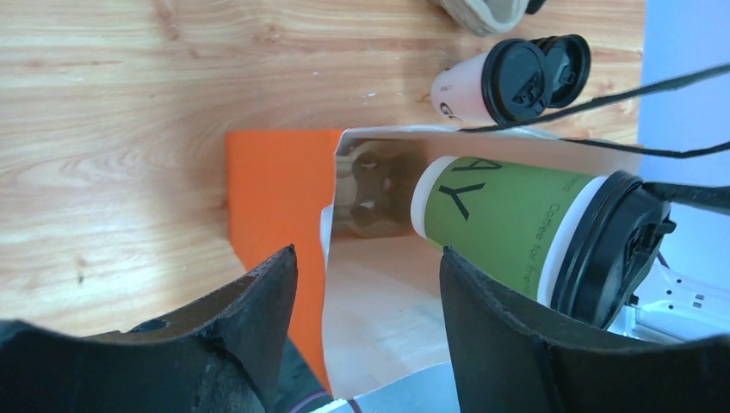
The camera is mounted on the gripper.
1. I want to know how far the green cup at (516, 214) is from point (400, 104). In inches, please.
~11.6in
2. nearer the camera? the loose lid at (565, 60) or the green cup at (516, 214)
the green cup
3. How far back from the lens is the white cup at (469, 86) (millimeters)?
~394mm
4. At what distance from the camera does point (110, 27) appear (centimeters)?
~30.3cm
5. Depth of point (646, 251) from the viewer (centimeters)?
~18.3cm
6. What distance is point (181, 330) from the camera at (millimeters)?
~68mm
